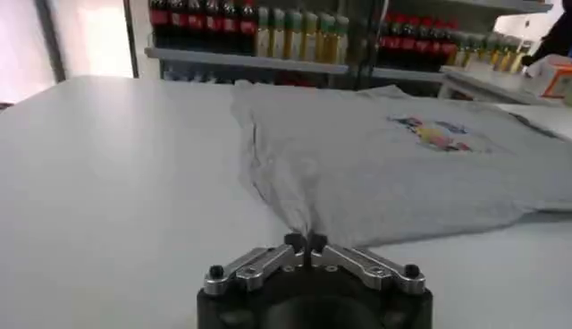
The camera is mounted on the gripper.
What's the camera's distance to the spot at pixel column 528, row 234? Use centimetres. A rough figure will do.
25 cm
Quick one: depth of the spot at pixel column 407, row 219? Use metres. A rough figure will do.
0.26 m
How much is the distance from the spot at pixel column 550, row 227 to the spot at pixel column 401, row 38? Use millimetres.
1248 mm
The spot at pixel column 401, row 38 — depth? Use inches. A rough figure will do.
51 in
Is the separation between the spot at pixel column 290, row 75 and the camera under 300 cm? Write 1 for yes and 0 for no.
1
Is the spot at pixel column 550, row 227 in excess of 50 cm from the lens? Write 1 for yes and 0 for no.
0
